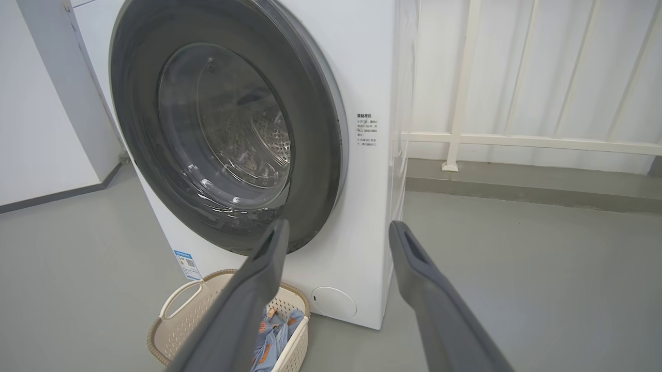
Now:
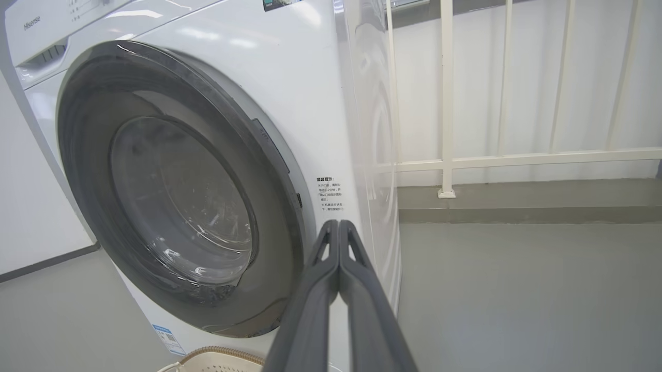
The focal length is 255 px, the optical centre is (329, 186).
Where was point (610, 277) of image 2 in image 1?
[589, 253]
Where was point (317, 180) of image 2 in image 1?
[358, 116]
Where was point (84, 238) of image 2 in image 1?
[91, 177]
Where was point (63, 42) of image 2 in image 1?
out of view
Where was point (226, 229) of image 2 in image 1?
[253, 165]
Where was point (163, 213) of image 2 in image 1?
[198, 144]
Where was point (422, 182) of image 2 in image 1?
[427, 155]
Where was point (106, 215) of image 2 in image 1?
[146, 139]
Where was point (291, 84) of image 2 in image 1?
[349, 24]
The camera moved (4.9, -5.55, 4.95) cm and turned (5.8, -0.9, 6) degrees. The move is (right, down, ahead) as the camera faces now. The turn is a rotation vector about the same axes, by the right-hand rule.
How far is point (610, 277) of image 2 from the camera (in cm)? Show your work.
Match in image 1: (589, 253)
Lens distortion: too large to triangulate
Depth by eye ≈ 63.0 cm
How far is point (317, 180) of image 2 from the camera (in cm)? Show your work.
Match in image 1: (358, 116)
Lens distortion: small
With the camera's turn undone = (358, 116) rotated by (-5.8, 0.9, -6) degrees = (355, 140)
Disparity in y = 140 - 180 = -40 px
Pixels from centre = 140 - 186 = -46 px
Depth = (focal length * move down - pixels from centre * move ahead) / disparity = (255 * (-5.55) - (-46) * 4.95) / (-40) = (-1415.25 - (-227.7)) / (-40) = -1187.55 / (-40) = 29.7 cm
